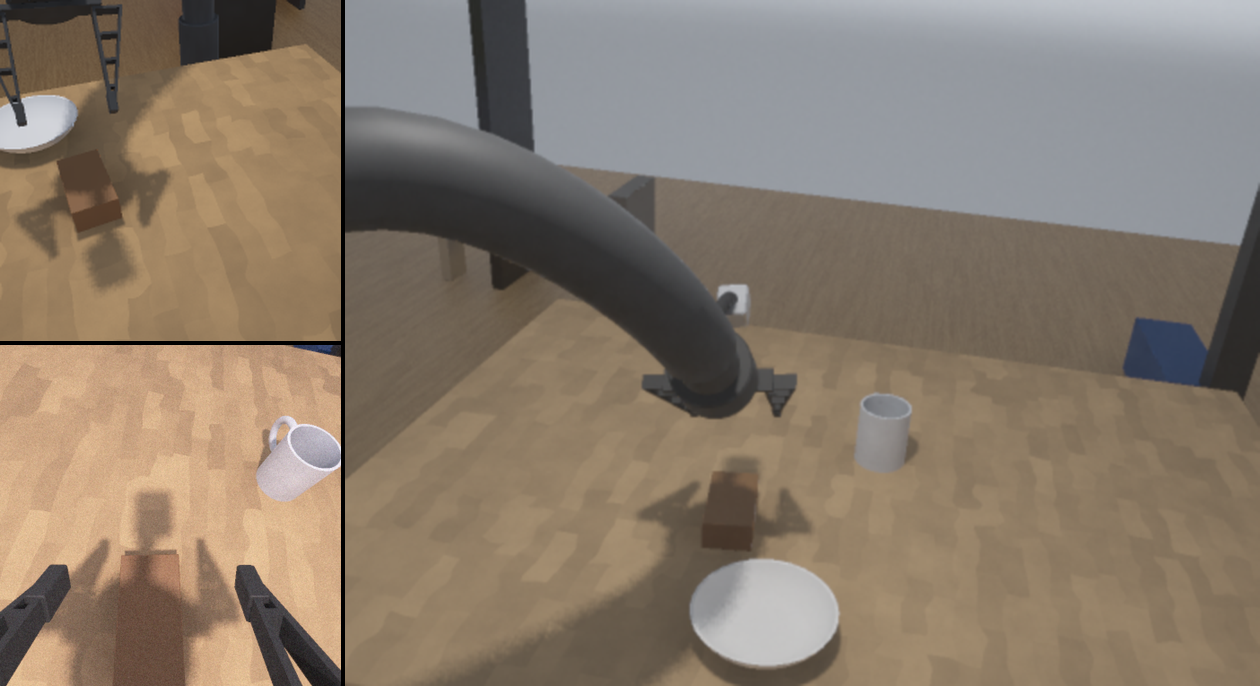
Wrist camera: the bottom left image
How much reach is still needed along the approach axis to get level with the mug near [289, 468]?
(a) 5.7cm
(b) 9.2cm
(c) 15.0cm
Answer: c
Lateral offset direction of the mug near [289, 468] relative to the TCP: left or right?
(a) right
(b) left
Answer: a
